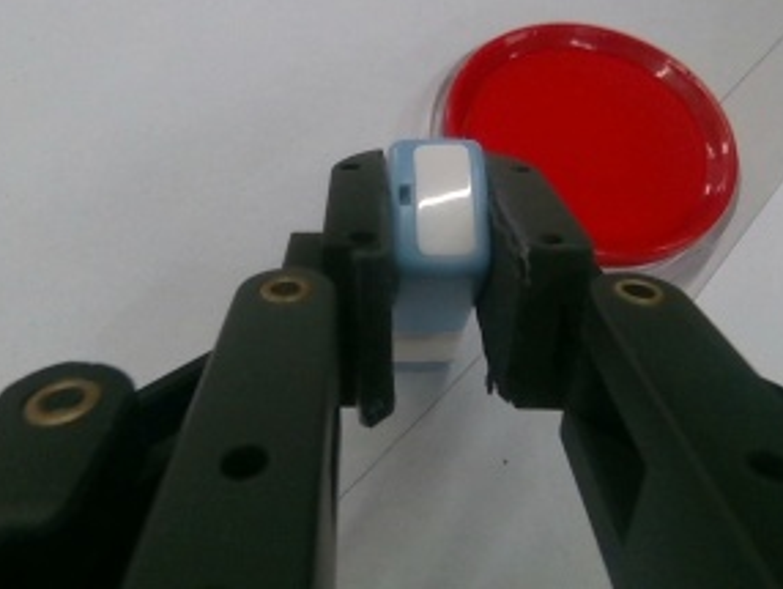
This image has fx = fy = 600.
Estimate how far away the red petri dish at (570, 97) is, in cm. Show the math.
Real span ~ 7.4 cm
Opposite edges: (491, 41), (716, 224)
Span in pixels = sqrt((716 - 491)**2 + (224 - 41)**2) = 290 px
Depth = focal length * real span / span in pixels = 600 * 7.4 / 290 = 15.3 cm
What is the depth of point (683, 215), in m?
0.14
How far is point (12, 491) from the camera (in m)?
0.05
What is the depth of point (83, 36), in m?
0.17
